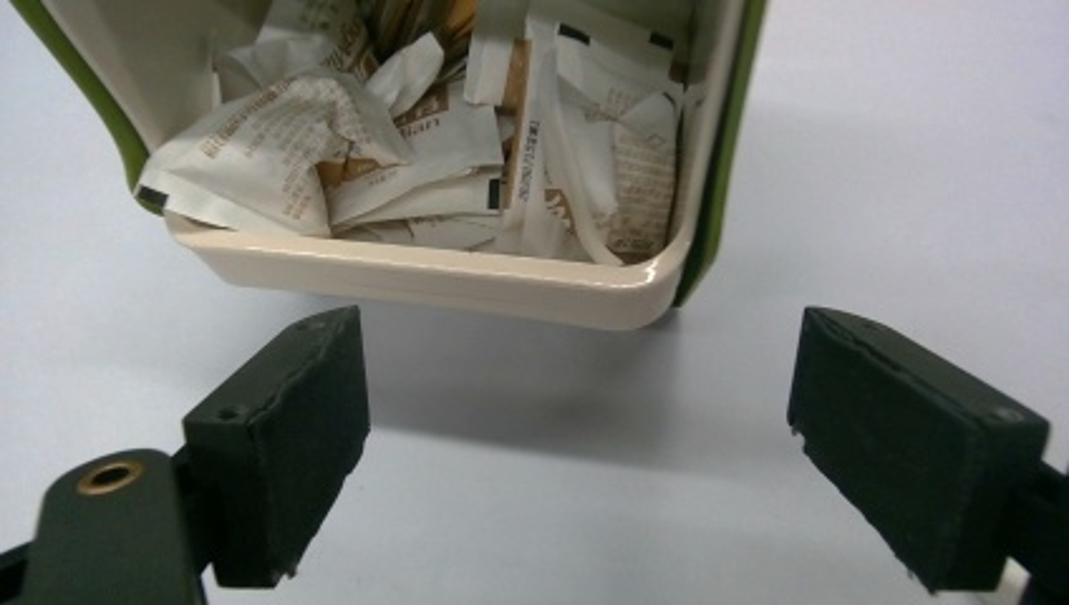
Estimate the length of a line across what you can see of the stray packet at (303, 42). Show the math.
Real size ≈ 4.4 cm
Endpoints: (226, 53), (366, 35)
Apparent size = √((366 − 226)² + (53 − 35)²) = 141 px
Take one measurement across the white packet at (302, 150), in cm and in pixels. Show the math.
Real size ≈ 5.5 cm
Endpoints: (203, 220), (376, 99)
Apparent size = √((376 − 203)² + (220 − 99)²) = 211 px
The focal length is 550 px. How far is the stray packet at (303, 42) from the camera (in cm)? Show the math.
Depth = focal length × real size ÷ apparent size = 550 × 4.4 ÷ 141 = 17.2 cm
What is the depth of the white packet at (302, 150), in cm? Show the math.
Depth = focal length × real size ÷ apparent size = 550 × 5.5 ÷ 211 = 14.3 cm
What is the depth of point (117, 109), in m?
0.126
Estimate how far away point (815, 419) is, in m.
0.086
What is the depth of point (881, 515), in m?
0.074
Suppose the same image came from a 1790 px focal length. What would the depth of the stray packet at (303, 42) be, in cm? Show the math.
Depth = focal length × real size ÷ apparent size = 1790 × 4.4 ÷ 141 = 55.9 cm
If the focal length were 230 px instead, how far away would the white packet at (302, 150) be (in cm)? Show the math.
Depth = focal length × real size ÷ apparent size = 230 × 5.5 ÷ 211 = 6.0 cm
